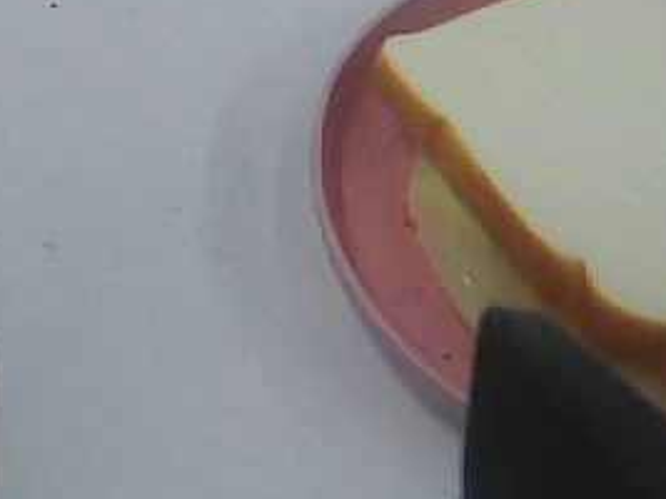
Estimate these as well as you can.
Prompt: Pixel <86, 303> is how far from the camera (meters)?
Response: 0.403

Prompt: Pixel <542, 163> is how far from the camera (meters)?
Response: 0.374

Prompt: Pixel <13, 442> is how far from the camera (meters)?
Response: 0.375

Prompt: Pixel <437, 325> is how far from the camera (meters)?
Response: 0.400

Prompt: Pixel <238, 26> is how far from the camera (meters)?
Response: 0.477

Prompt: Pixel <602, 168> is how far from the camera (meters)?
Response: 0.373

